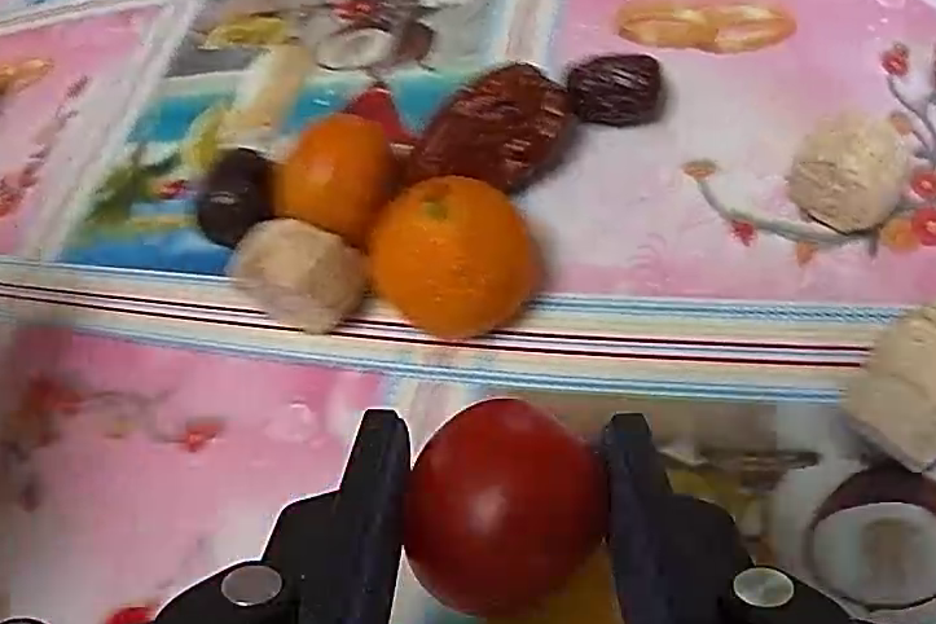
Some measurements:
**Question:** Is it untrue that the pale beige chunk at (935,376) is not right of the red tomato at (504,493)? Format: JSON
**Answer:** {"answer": "yes"}

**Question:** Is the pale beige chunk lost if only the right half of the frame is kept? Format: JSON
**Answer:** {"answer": "no"}

